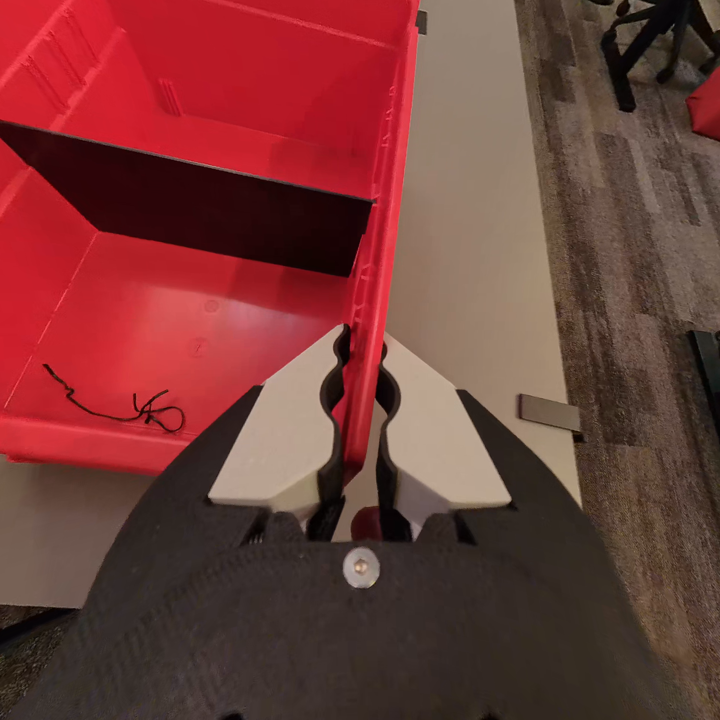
Checking: how far is the spot at pixel column 613, row 146 from the spot at pixel column 387, row 71, in cm? Number only.
191.6

Who's closer to the camera, the spot at pixel column 387, row 71 or the spot at pixel column 32, row 537?
spot at pixel column 32, row 537

Can you tell how far the spot at pixel column 613, row 146 is from the camera, in cm? Number only.
145.4

Along the camera's viewing axis, how much farther is the spot at pixel column 299, row 303 than the spot at pixel column 511, row 482, in cm? Number only.
14.5

Find the depth of the spot at pixel column 72, row 514. (in cm) Number only.
16.6

Depth to the spot at pixel column 657, row 106, please. (in cm) Number only.
161.1

